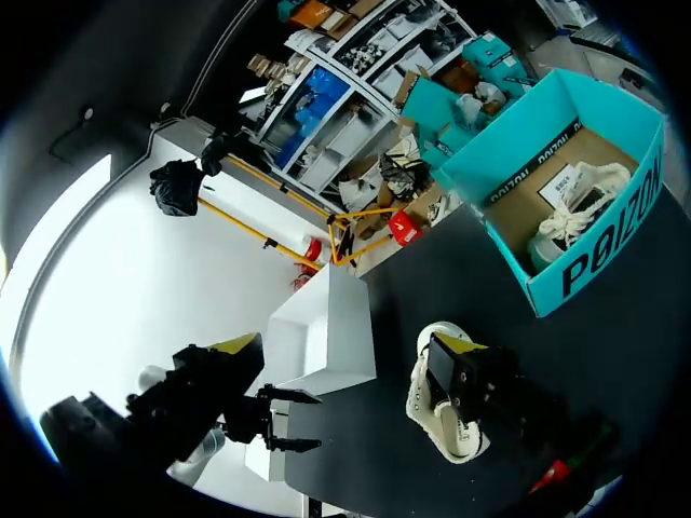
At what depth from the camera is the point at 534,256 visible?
0.871 ft

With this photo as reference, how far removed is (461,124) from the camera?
1.110 meters

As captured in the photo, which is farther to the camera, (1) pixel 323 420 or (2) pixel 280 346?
(2) pixel 280 346

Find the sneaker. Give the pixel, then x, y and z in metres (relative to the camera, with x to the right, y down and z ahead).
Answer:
(443,405), at (0.133, 0.208, 0.248)

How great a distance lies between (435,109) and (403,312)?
1566mm

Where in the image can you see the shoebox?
(588, 264)

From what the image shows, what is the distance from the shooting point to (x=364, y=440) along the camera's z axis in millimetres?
382

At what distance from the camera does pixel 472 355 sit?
7.5 cm

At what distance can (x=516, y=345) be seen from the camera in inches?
10.49

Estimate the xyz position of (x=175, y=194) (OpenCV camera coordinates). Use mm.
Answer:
(-1029, -371, 1030)

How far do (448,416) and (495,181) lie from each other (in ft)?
1.464

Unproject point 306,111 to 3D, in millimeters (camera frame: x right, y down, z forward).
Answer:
(-384, -1330, 1749)

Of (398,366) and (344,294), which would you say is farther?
(344,294)

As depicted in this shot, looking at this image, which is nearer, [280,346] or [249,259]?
[280,346]

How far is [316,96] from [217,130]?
3.690ft

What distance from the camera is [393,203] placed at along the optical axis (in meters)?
2.154

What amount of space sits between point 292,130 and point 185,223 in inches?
60.04

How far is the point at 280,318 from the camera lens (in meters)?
0.789

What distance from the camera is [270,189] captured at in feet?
6.695
